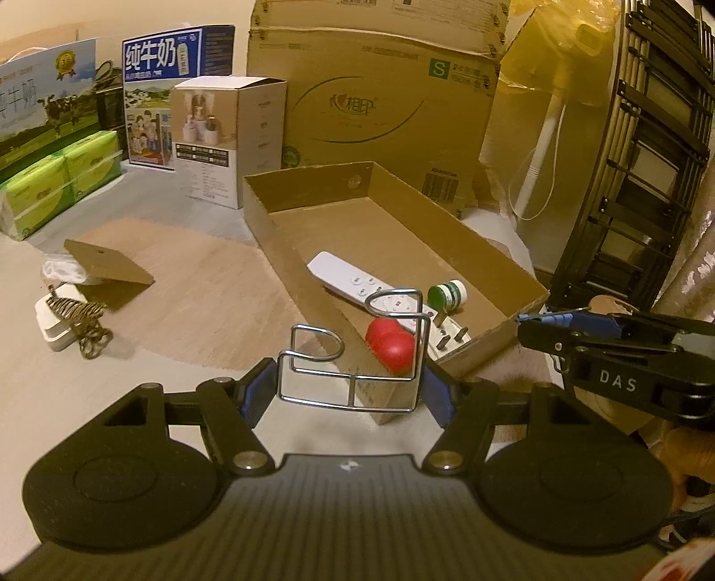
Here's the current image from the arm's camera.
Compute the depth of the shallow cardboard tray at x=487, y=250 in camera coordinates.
From the viewpoint of this photo, the shallow cardboard tray at x=487, y=250 is 0.361 metres away.
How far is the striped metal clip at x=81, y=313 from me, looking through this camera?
In this image, the depth of the striped metal clip at x=81, y=313 is roughly 0.224 metres.
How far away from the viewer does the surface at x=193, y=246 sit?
The distance between the lens and the surface at x=193, y=246 is 0.385 metres.
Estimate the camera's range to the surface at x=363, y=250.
The depth at the surface at x=363, y=250 is 0.422 metres.
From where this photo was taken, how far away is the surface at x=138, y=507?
The estimated depth of the surface at x=138, y=507 from the camera is 0.040 metres.
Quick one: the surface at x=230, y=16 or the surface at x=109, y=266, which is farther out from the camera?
Of the surface at x=109, y=266 and the surface at x=230, y=16, the more remote from the camera is the surface at x=230, y=16.
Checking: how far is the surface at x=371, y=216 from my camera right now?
The picture puts the surface at x=371, y=216 at a depth of 0.489 metres.
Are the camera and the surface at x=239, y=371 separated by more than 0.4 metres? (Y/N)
N
